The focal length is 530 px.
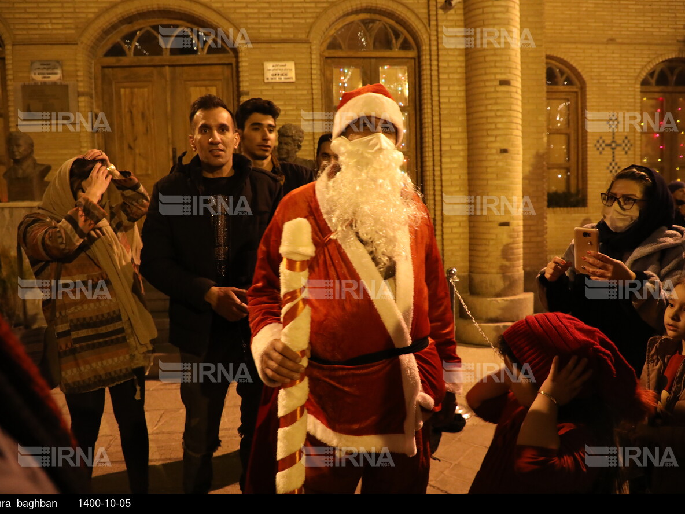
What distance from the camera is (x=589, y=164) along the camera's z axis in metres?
11.2

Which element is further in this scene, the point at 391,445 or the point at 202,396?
the point at 202,396

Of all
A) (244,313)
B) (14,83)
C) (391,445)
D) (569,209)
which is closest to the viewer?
(391,445)

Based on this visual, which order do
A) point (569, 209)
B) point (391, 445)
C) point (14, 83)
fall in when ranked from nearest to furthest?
point (391, 445) < point (14, 83) < point (569, 209)

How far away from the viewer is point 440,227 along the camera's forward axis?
27.4ft

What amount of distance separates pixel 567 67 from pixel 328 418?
1128 cm

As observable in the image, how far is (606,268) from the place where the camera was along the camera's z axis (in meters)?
2.71

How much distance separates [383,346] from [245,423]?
1439 mm

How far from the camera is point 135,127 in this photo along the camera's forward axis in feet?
27.1

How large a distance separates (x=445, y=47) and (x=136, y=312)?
22.0 feet

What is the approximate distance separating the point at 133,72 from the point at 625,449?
8.27 m

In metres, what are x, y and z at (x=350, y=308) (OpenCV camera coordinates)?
(0.03, 0.20, 2.08)

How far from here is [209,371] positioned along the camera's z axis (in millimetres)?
2934

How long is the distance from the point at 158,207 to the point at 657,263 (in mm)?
2732

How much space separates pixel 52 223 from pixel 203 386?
4.01 feet

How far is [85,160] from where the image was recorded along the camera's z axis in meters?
3.15

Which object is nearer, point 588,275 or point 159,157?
point 588,275

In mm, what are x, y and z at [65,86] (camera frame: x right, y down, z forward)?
(-4111, -2530, 7863)

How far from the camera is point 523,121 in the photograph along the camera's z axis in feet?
28.5

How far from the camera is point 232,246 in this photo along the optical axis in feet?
9.96

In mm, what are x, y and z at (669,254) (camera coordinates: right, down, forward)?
(1746, -14, 2826)

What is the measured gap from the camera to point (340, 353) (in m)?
2.09

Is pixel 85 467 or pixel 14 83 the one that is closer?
pixel 85 467
